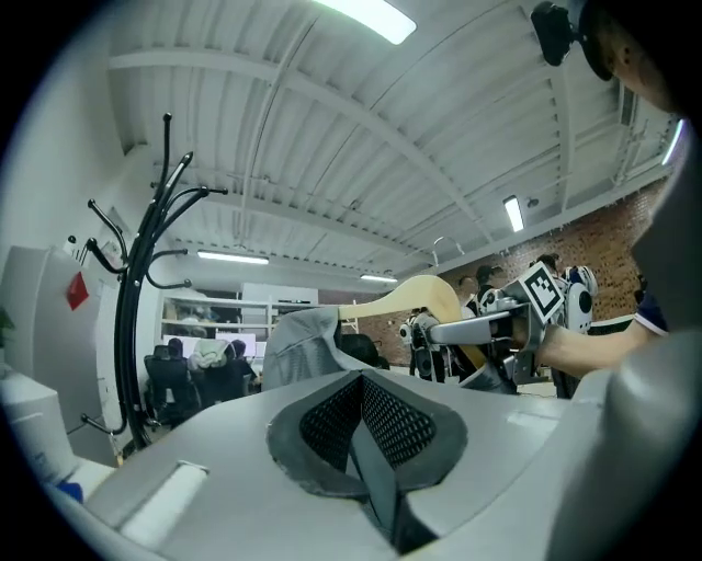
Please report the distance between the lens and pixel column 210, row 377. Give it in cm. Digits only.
102.5
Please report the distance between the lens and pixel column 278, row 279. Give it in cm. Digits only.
357.8
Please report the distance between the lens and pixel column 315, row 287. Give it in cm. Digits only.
423.4
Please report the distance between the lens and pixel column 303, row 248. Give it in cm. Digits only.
312.9
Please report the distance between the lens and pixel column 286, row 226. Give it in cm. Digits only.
241.9
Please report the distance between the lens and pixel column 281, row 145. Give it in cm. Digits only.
121.4
